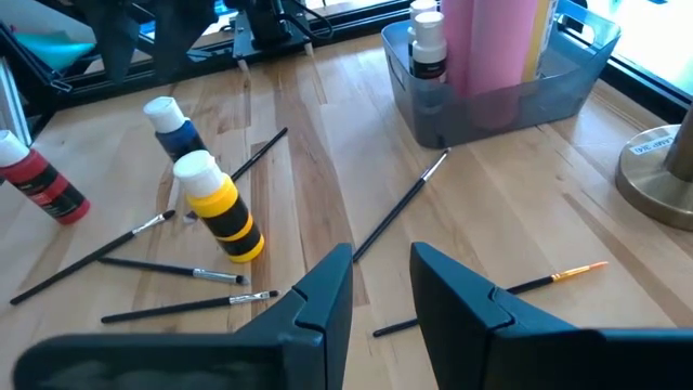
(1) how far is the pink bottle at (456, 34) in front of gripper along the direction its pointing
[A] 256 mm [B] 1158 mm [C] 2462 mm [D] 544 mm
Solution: A
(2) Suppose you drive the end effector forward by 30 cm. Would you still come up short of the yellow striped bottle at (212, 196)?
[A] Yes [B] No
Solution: B
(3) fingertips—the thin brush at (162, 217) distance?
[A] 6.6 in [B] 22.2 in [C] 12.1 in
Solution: C
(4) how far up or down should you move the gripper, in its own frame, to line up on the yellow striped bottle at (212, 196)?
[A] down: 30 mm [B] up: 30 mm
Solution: A
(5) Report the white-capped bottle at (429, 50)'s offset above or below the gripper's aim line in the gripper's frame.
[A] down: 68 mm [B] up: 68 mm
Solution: B
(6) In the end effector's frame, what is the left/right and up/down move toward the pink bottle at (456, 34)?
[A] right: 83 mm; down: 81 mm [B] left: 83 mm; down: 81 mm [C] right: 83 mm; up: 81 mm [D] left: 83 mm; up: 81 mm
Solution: C
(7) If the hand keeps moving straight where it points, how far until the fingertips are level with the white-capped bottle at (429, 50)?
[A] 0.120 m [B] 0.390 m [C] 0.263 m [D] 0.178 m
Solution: C
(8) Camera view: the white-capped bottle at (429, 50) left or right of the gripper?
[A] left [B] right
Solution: B
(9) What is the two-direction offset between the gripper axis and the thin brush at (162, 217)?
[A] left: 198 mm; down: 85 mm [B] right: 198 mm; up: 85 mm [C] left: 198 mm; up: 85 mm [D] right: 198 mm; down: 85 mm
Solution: A
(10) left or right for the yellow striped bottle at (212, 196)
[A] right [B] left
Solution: B
